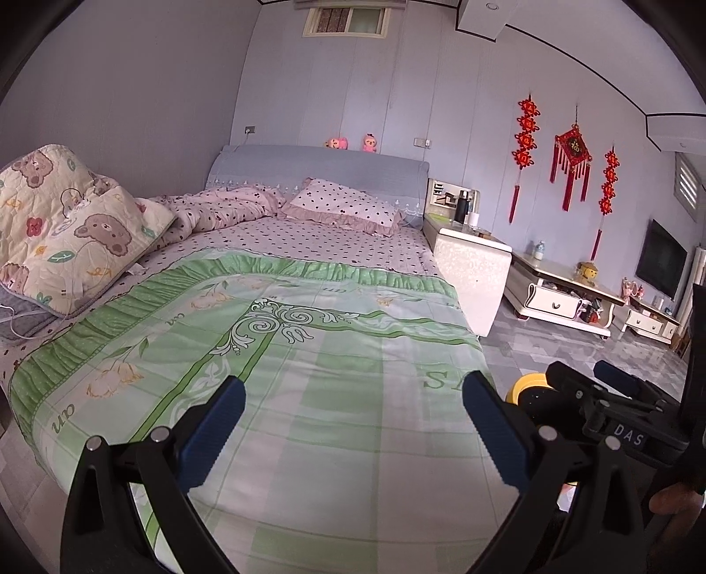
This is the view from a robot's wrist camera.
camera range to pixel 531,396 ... 0.46 meters
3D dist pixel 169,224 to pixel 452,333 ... 1.16 meters
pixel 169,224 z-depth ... 0.95 meters
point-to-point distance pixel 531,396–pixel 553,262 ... 2.54 meters
